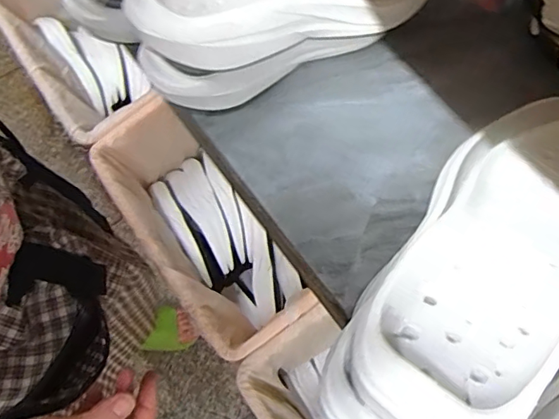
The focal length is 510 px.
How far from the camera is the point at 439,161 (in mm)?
444

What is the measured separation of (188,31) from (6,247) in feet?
0.617

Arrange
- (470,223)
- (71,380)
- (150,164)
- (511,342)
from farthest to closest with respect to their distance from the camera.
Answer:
(150,164), (71,380), (470,223), (511,342)

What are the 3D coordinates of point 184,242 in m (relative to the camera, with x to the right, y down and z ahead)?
(-0.193, 0.066, 1.026)

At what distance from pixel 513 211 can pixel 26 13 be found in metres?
1.183

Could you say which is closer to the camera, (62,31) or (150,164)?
(150,164)

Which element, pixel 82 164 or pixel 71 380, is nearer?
pixel 71 380

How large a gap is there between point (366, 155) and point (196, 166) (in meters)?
0.752

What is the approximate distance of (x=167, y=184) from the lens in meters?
1.131

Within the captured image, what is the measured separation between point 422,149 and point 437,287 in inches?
7.86

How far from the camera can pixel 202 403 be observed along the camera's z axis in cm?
126.0

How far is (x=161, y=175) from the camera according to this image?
113.8 centimetres

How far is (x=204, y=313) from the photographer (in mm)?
832

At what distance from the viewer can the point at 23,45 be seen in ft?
3.286

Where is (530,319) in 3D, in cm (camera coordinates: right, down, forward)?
(12.9, 5.7, 26.8)

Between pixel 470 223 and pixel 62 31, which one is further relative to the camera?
pixel 62 31

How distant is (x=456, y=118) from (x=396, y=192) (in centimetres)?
9.5

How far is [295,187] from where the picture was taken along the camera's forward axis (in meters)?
0.429

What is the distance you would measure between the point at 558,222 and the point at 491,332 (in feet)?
0.367

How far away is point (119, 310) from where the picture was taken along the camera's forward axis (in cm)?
70.2

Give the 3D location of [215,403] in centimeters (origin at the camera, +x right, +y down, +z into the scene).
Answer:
(-15.7, 47.8, 125.5)

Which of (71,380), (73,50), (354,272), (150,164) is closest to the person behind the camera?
(354,272)

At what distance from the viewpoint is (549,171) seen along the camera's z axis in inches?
14.22
